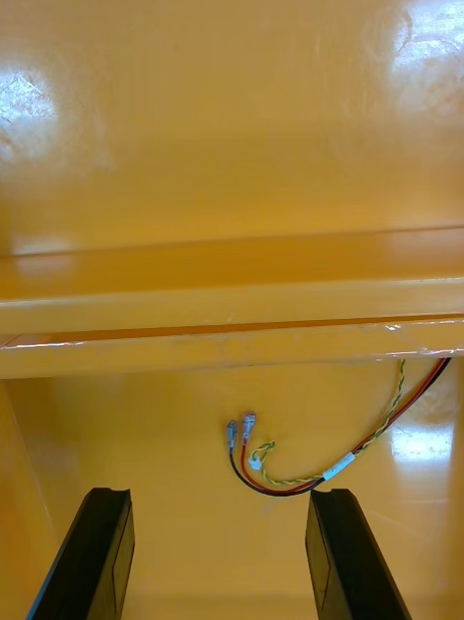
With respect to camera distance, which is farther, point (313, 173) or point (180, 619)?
point (180, 619)

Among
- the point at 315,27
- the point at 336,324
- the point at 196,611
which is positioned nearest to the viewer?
the point at 336,324

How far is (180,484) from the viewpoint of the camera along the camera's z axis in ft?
0.852

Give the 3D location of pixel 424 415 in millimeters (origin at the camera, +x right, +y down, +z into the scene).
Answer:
(113, 62, 235)

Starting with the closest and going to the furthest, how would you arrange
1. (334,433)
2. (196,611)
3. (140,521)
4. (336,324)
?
(336,324)
(334,433)
(140,521)
(196,611)

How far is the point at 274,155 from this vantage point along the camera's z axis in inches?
7.40

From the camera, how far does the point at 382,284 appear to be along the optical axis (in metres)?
0.139

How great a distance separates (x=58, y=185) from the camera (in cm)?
19.7

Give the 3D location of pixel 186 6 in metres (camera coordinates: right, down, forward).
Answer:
(-0.019, -0.131, 0.168)

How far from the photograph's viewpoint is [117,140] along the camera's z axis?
0.189 metres

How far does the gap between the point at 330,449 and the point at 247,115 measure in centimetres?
19.5

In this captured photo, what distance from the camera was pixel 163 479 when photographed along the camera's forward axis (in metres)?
0.259

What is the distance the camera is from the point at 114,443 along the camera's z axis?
25.0cm

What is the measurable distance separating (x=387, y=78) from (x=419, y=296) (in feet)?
0.341

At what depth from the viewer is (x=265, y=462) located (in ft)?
0.824

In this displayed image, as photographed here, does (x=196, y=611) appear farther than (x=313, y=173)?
Yes

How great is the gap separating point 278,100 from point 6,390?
22.6 cm

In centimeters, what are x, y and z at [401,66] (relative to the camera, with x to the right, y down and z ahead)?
(7.4, -10.7, 17.3)

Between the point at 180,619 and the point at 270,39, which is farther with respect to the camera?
the point at 180,619

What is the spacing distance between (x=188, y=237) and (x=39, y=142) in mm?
86

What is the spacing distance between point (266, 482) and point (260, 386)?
0.232 feet

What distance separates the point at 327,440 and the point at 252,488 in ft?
0.196

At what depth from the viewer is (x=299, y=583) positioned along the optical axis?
0.286 meters
